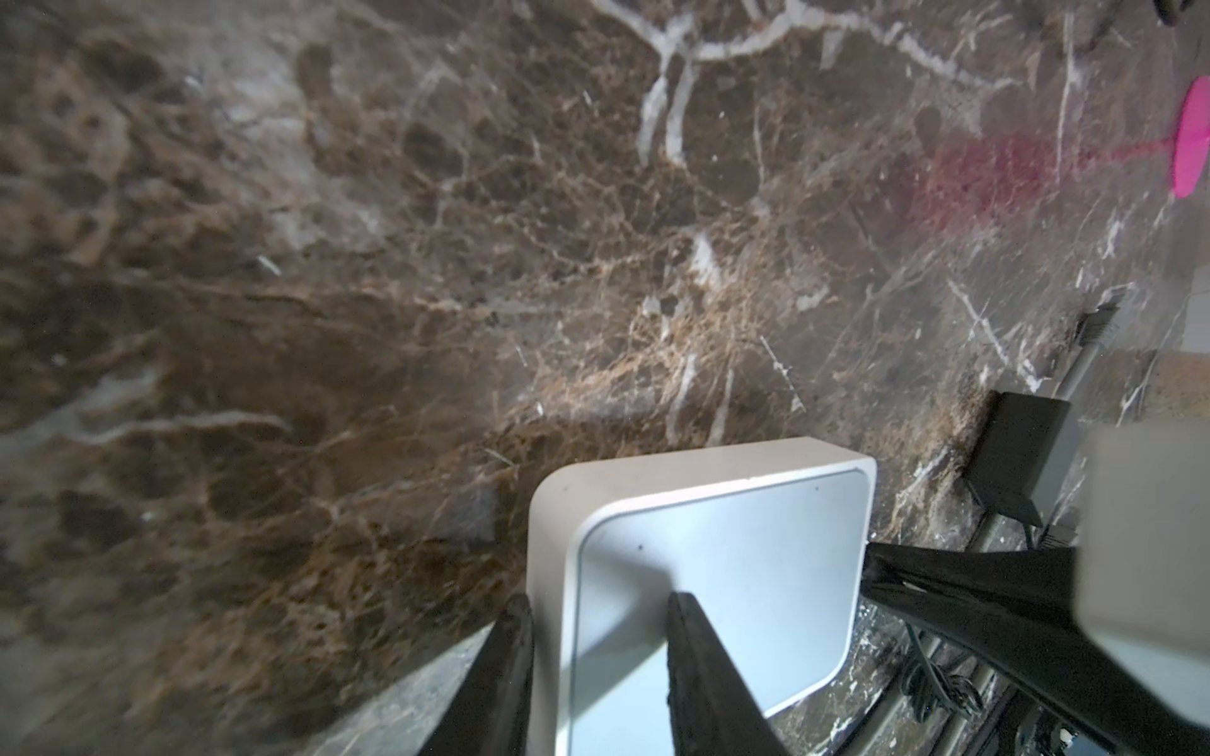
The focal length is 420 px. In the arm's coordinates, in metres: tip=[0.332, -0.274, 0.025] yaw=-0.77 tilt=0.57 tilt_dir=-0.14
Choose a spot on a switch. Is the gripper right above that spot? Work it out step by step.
Switch: pixel (714, 589)
Going straight down, the gripper lands at: (594, 623)
Offset right in the picture ≈ 0.028 m
Offset up in the picture ≈ 0.002 m
Picture right, in the arm's axes = (cos(yaw), sin(yaw)) = (cos(-0.77), sin(-0.77)) = (0.718, -0.696)
Picture up, in the arm's axes = (-sin(yaw), cos(yaw)) = (0.696, 0.718)
Move = offset right × picture right + offset up × picture up = 0.028 × (0.718, -0.696) + 0.002 × (0.696, 0.718) = (0.021, -0.018) m
Target = tip + move = (0.332, -0.274) + (0.021, -0.018) = (0.353, -0.292) m
Distance to move = √(0.021² + (-0.018)²) = 0.028 m
Lined up (within 0.02 m)? 0.028 ≥ 0.02, so no
